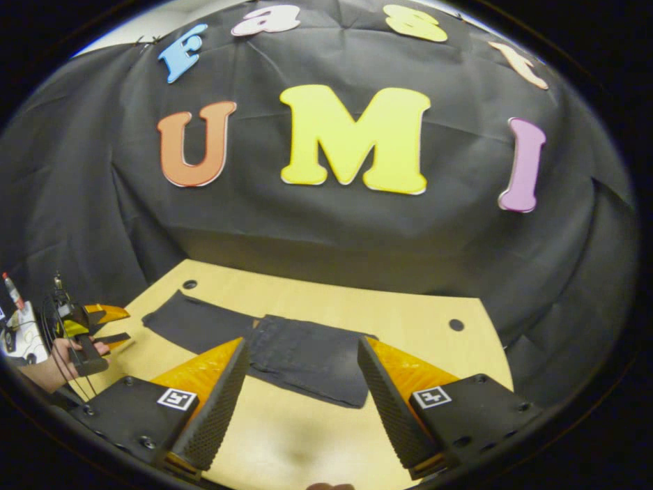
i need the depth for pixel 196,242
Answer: It's roughly 71.3 centimeters from the lens.
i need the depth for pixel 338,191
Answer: It's roughly 54.9 centimeters from the lens.
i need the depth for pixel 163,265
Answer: It's roughly 75.1 centimeters from the lens.
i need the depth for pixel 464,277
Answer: It's roughly 62.6 centimeters from the lens.
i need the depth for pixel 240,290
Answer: It's roughly 66.5 centimeters from the lens.
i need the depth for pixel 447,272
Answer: It's roughly 62.4 centimeters from the lens.
